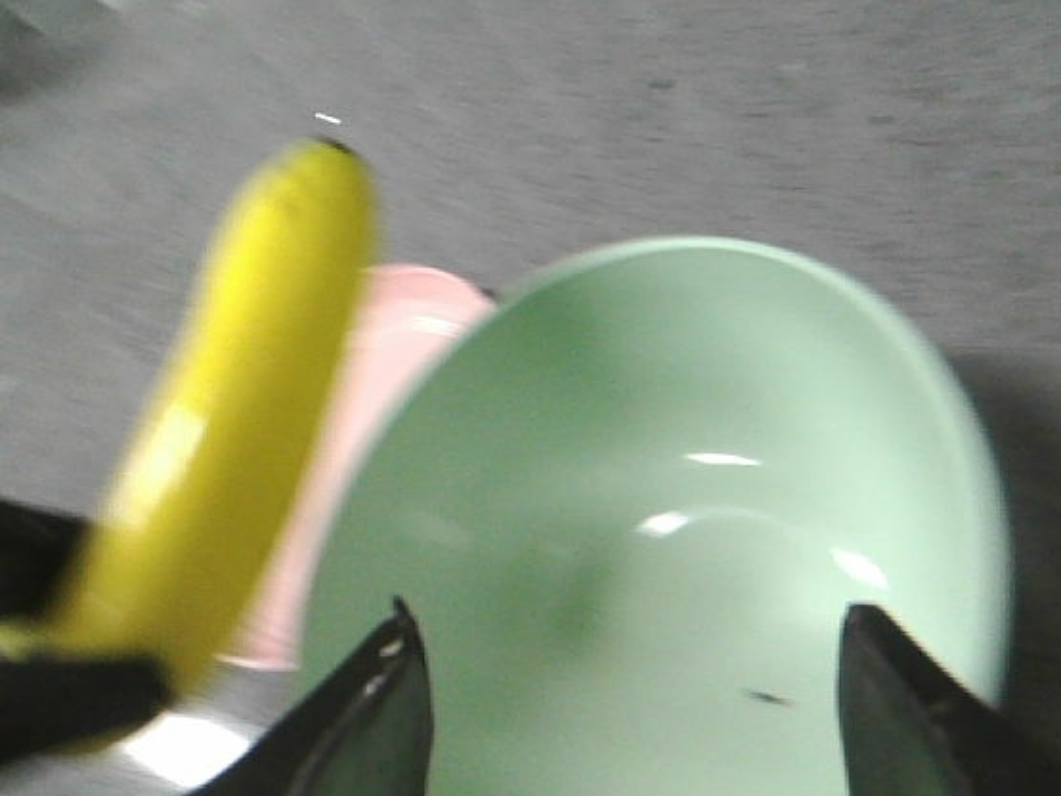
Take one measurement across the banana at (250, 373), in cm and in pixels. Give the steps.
Actual span ≈ 13.9 cm
Edge pixels: (127, 653), (349, 151)
Apparent span = √((349 − 127)² + (653 − 151)²) = 549 px
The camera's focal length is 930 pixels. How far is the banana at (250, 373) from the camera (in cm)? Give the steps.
Depth = focal length × actual span ÷ apparent span = 930 × 13.9 ÷ 549 = 23.5 cm
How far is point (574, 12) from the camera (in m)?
0.565
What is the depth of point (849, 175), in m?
0.393
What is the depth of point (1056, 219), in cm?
33.5
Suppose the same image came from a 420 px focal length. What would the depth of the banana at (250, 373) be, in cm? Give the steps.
Depth = focal length × actual span ÷ apparent span = 420 × 13.9 ÷ 549 = 10.6 cm
